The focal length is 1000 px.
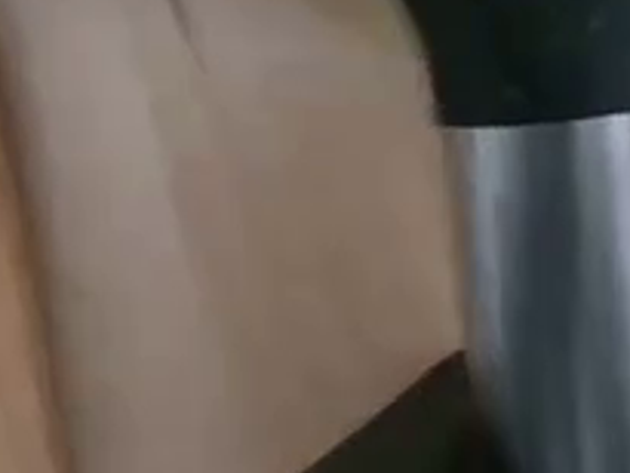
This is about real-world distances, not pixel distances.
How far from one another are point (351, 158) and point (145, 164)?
0.02 m

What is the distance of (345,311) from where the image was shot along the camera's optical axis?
98mm

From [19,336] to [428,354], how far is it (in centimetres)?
3.7

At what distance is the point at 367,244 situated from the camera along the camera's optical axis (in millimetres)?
97

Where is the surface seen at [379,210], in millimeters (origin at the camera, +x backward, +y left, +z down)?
(-97, -7, -3)

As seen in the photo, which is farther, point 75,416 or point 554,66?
point 75,416

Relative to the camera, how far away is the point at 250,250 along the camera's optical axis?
98 millimetres

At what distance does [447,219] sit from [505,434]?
22 millimetres

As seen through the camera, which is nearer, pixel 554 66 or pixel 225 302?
pixel 554 66

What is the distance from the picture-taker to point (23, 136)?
9.8 centimetres

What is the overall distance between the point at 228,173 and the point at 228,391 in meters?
0.02

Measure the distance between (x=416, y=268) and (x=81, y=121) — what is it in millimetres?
34

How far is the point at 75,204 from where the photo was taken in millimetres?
98

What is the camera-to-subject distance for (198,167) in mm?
98

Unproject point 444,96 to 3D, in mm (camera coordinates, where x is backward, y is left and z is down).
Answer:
(-83, -11, -12)

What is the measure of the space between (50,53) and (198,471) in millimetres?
41

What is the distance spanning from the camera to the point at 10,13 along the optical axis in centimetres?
9.7

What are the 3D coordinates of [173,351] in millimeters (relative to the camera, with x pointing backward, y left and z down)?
(-99, 13, 11)

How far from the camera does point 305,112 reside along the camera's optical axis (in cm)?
9.6

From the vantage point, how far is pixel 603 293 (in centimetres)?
8.1
